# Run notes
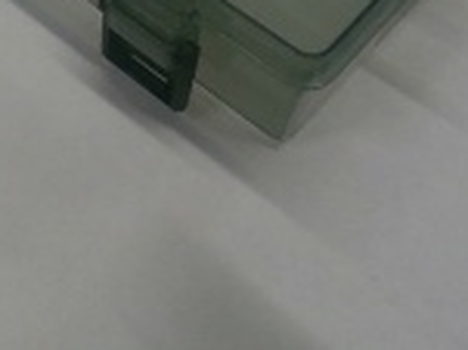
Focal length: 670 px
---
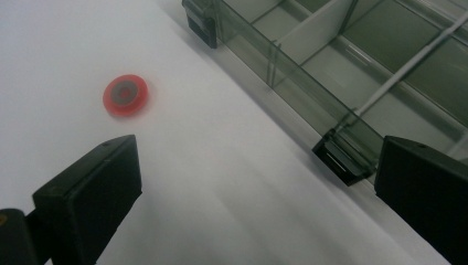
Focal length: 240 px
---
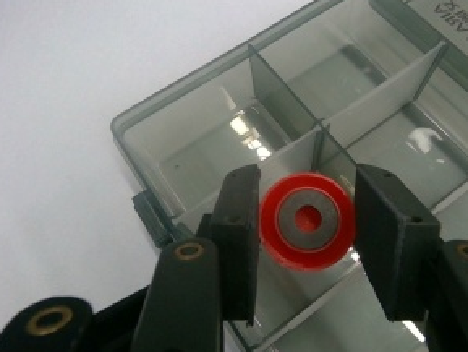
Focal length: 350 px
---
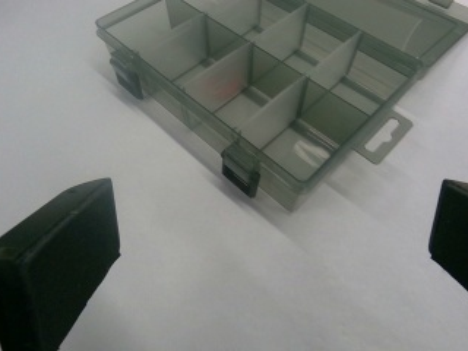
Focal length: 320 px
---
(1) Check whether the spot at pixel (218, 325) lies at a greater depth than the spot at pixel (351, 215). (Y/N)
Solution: N
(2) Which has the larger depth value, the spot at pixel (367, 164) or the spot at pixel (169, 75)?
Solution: I'd go with the spot at pixel (169, 75).
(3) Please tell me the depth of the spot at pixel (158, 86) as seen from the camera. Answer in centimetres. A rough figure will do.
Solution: The spot at pixel (158, 86) sits about 21 cm away.
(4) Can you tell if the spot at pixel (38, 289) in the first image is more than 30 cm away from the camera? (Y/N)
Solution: N
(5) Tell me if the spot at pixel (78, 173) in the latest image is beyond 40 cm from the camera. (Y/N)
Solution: N
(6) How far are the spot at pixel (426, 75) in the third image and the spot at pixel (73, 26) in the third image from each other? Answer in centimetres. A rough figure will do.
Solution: Straight line: 19 cm.
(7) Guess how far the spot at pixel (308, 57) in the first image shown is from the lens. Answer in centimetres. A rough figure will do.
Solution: Maybe 13 cm.
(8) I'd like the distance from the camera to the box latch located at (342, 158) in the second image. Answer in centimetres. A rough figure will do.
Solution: 11 cm or so.
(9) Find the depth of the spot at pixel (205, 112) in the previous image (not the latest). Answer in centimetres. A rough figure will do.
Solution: 16 cm, roughly.
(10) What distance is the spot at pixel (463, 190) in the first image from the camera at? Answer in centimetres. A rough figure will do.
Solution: It's 17 cm away.
